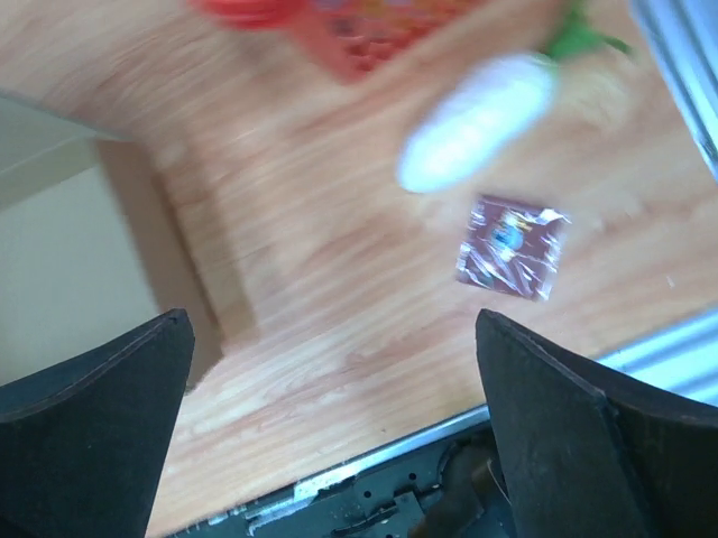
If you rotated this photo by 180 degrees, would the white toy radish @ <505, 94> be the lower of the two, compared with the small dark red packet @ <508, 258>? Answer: yes
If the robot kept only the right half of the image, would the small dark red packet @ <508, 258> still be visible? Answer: yes
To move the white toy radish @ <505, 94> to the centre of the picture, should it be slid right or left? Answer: left
